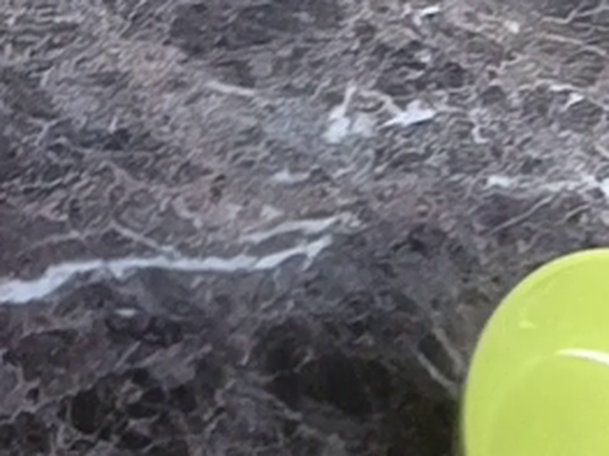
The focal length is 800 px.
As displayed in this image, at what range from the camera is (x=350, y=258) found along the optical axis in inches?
10.49

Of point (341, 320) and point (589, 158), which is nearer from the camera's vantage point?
point (341, 320)

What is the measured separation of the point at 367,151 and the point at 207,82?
0.209 ft

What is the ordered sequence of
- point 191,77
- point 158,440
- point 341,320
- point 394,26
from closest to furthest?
point 158,440 < point 341,320 < point 191,77 < point 394,26

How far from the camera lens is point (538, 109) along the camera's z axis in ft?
1.017

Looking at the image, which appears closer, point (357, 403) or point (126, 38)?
point (357, 403)

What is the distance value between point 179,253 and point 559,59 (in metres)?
0.182

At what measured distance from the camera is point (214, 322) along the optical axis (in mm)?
249

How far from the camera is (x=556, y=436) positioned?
0.776ft

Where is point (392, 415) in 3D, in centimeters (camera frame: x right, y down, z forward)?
(2.8, 5.9, 24.5)

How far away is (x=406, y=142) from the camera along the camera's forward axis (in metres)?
0.291

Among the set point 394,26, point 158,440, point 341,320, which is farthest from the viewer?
point 394,26

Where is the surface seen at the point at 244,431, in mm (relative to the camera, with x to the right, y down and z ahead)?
(-19, 61, 235)

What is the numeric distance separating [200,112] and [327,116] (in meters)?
0.046

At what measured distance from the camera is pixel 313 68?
299 mm

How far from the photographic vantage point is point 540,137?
30.4cm

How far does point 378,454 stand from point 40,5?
0.685 ft

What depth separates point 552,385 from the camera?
0.792 ft

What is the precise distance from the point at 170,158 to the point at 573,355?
151mm

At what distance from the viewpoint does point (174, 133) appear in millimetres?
276

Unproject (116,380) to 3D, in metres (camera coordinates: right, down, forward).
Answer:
(-0.058, 0.045, 0.236)

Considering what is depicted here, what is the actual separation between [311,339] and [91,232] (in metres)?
0.080

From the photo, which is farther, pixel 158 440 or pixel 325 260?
pixel 325 260
